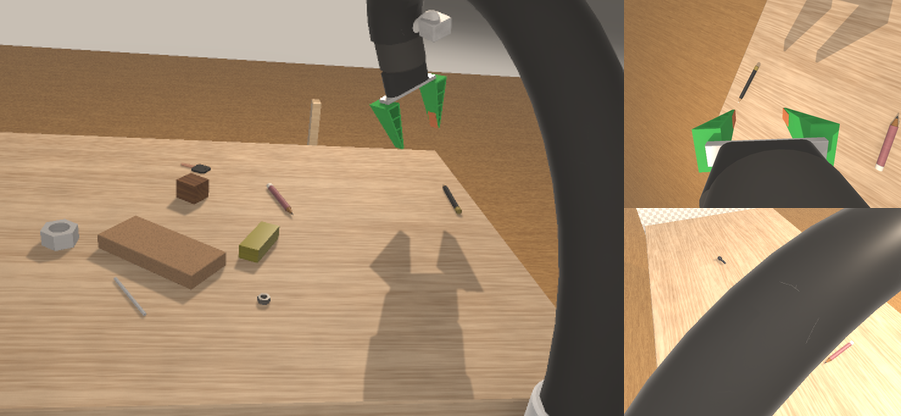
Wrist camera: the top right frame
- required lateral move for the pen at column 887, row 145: Right
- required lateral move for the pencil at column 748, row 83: Left
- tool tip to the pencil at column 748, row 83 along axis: 11 cm
